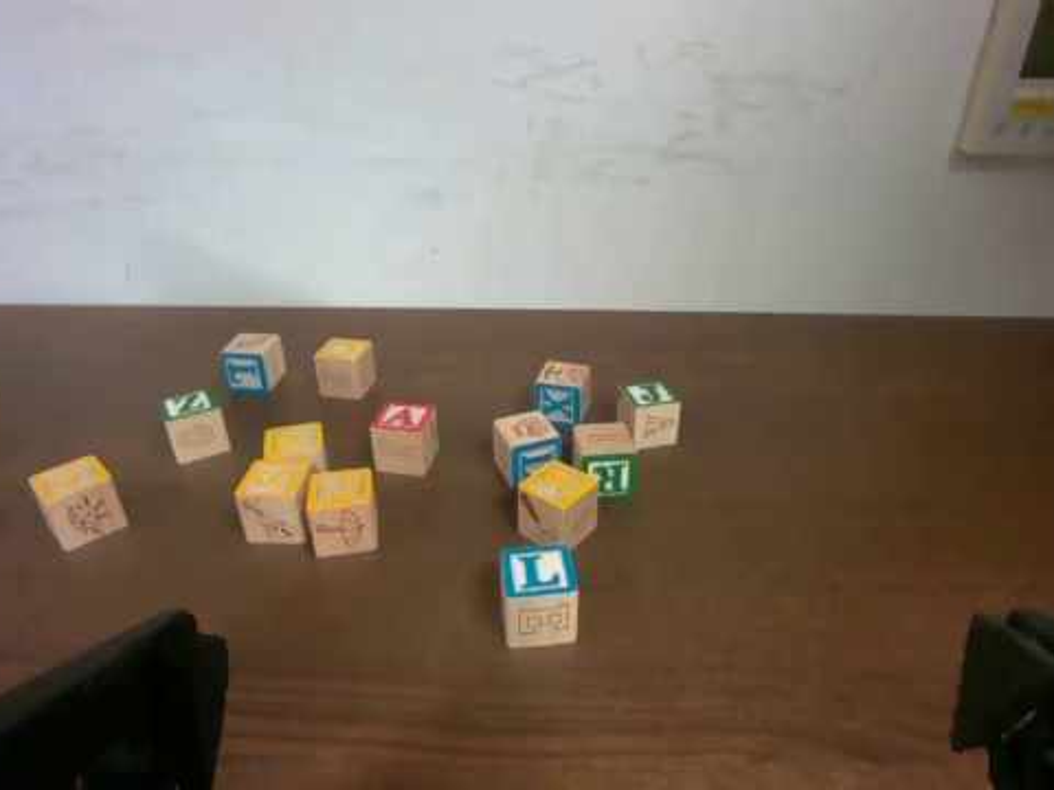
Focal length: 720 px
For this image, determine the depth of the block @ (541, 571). 304 mm
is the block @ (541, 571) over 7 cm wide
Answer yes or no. No
